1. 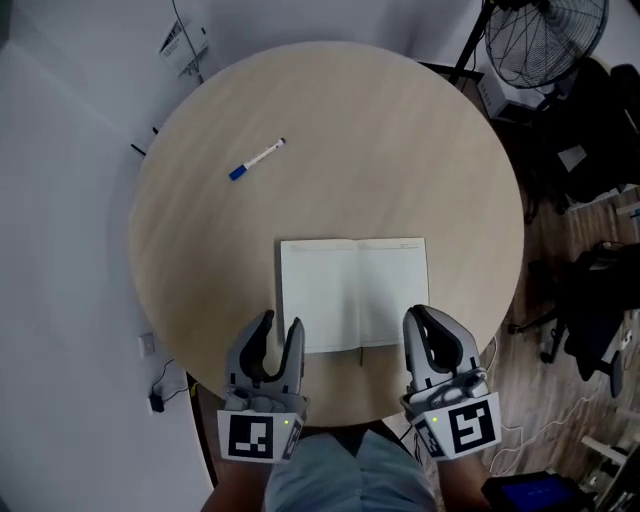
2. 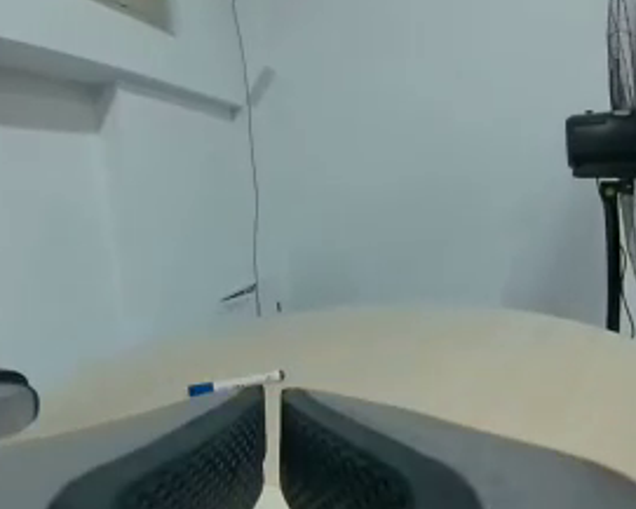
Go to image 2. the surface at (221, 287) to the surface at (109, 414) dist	0.9 m.
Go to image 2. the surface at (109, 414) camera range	0.5 m.
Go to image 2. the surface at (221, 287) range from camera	1.4 m.
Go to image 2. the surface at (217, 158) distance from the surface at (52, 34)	0.8 m.
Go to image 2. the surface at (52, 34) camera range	0.6 m.
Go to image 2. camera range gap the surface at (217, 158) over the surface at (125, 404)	0.9 m.
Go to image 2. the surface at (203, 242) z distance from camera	1.3 m.
